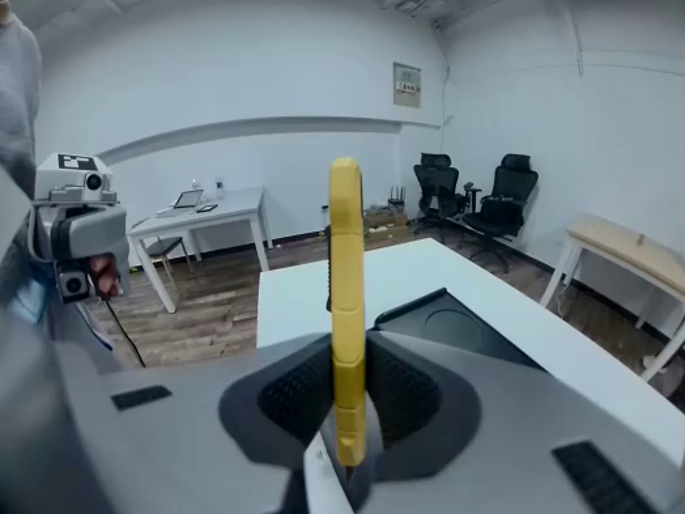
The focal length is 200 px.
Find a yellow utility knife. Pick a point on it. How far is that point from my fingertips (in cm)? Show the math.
Where the fingertips would meet: at (339, 326), depth ≈ 10.7 cm
Yellow utility knife: at (347, 182), depth ≈ 8.2 cm
Ahead = object depth − fingertip depth = 8.2 − 10.7 = -2.5 cm
Right of the fingertips ≈ 0.5 cm
Down from the fingertips ≈ -7.5 cm
Total distance = √(ahead² + right² + down²) = √((-2.5)² + 0.5² + (-7.5)²) = 7.9 cm
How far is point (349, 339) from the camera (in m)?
0.078
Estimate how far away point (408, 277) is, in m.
0.481
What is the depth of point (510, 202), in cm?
147.5
